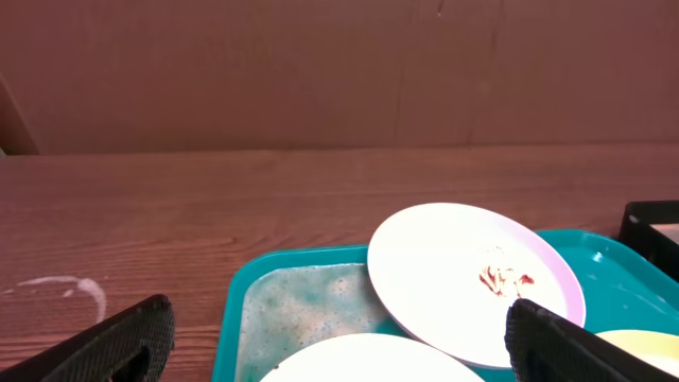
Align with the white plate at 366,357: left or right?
Right
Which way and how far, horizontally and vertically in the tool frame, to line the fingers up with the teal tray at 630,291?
Right 0.280 metres, then down 0.159 metres
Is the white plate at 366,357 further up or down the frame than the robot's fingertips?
Down
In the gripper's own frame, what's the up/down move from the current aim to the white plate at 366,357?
Down 0.111 metres
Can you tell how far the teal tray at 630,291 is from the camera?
0.329 metres
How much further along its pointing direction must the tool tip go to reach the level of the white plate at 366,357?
0.074 metres
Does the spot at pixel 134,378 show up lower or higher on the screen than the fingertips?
Lower
